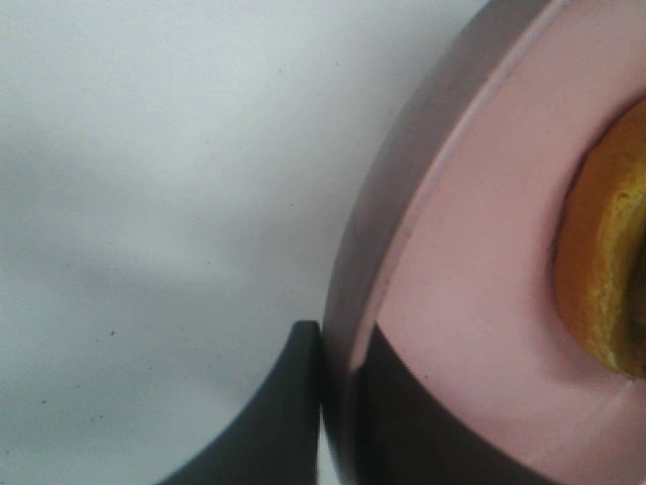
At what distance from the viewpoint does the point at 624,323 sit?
141 mm

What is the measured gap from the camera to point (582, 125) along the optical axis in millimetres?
129

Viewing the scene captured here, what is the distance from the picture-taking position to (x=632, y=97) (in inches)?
5.18

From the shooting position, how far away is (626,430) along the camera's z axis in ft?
0.54

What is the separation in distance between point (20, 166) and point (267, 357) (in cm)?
12.6

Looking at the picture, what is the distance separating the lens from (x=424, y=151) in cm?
8.1

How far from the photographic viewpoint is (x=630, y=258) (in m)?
0.14

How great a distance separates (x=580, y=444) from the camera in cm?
16.2

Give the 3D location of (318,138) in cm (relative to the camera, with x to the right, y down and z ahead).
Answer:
(-0.2, -3.4, 20.1)

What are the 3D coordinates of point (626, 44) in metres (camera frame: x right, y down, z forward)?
(0.070, -0.042, 0.118)

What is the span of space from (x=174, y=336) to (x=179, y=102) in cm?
9.2

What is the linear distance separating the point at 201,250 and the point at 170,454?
0.318 feet

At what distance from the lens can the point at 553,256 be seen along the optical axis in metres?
0.15

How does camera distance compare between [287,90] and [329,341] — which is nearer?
[329,341]

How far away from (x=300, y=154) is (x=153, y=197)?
0.06m

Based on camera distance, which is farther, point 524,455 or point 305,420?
point 524,455

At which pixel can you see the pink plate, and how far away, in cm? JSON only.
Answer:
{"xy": [485, 253], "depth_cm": 13.3}

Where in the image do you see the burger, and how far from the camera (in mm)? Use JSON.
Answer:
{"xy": [606, 263], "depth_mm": 135}
